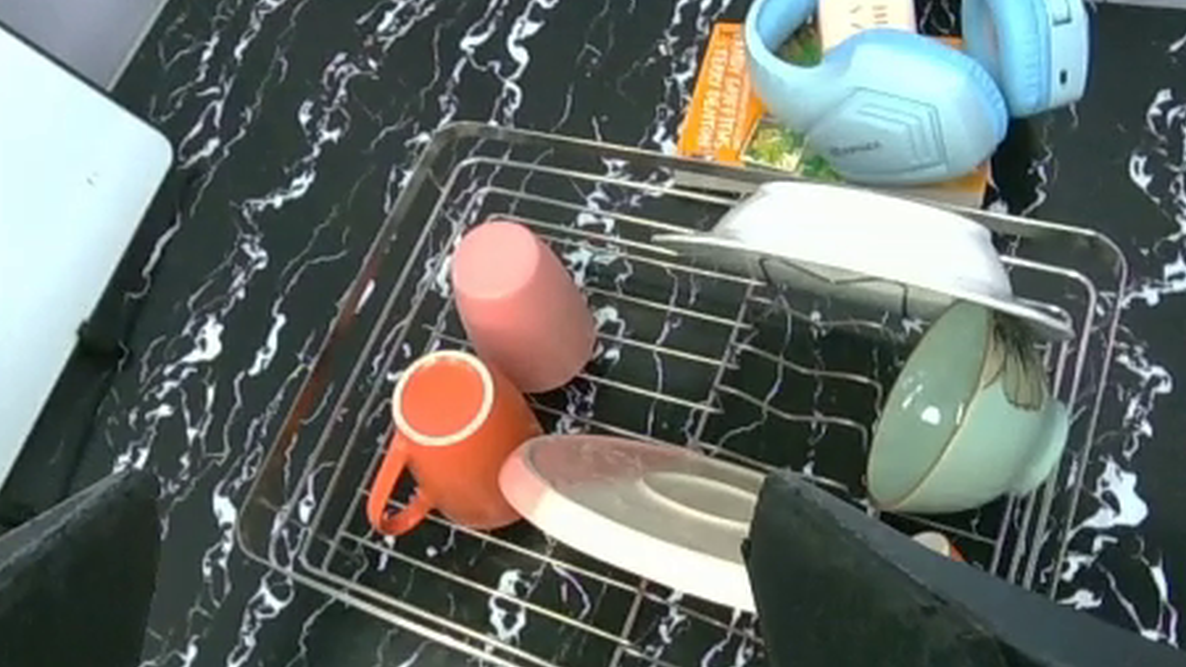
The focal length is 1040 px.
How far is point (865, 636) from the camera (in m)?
0.105
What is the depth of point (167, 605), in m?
0.703
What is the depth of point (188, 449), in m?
0.753
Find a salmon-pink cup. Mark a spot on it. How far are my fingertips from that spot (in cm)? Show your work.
Where the fingertips would meet: at (443, 496), depth ≈ 14.9 cm
Salmon-pink cup: at (525, 309), depth ≈ 58.9 cm
Forward = object depth - fingertip depth = 58.9 - 14.9 = 44.0 cm
Right of the fingertips ≈ 4.1 cm
Down from the fingertips ≈ -4.9 cm
Total distance = sqrt(forward^2 + right^2 + down^2) = sqrt(44.0^2 + 4.1^2 + (-4.9)^2) = 44.5 cm
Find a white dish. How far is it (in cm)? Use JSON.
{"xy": [660, 510], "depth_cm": 46.2}
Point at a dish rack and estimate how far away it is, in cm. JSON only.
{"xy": [728, 365], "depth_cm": 66.0}
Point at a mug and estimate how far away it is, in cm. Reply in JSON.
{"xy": [459, 415], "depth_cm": 55.7}
